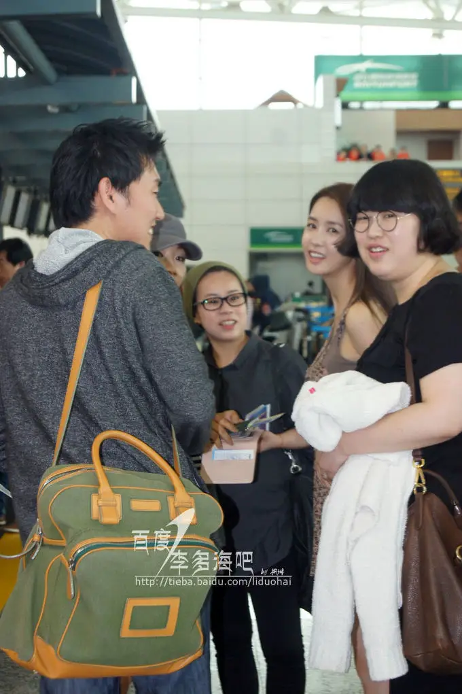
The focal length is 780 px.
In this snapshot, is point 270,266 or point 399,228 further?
point 270,266

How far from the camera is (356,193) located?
6.09 feet

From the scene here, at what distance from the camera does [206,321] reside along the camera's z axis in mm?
2775

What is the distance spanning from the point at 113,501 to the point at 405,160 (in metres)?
1.04

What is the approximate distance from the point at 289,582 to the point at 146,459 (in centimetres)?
110

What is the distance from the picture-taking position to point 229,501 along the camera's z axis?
99.4 inches

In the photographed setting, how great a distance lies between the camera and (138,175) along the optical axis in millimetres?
1725

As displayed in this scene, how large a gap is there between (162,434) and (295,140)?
16345 mm

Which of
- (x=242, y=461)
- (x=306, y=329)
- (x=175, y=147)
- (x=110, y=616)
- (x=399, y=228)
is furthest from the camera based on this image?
(x=175, y=147)

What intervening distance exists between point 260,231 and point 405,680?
15838mm

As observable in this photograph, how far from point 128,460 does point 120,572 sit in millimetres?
243

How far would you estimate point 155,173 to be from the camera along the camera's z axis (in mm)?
1796

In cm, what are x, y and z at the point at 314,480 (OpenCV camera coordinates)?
(26, 41, 240)

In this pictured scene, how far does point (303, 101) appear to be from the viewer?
1956cm

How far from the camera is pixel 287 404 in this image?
2.61 meters

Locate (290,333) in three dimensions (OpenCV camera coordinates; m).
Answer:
(0.85, -0.19, 11.08)

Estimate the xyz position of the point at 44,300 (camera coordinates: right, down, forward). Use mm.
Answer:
(-388, -98, 1617)

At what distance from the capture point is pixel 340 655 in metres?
1.68

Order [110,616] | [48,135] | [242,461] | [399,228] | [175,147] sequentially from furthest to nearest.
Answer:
[175,147] > [48,135] > [242,461] > [399,228] > [110,616]

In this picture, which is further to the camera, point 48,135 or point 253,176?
point 253,176

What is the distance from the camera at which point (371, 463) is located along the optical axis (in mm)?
1701

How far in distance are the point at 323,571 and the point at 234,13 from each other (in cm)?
2110

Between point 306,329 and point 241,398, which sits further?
point 306,329
